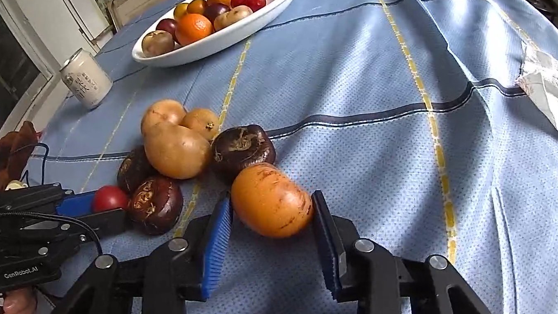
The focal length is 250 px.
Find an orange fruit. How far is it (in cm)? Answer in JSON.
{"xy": [272, 201], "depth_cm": 10.4}
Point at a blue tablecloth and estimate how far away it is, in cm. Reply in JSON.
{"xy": [353, 83], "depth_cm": 18.0}
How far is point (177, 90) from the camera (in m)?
0.262
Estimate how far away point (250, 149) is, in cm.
14.9
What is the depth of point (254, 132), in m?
0.156
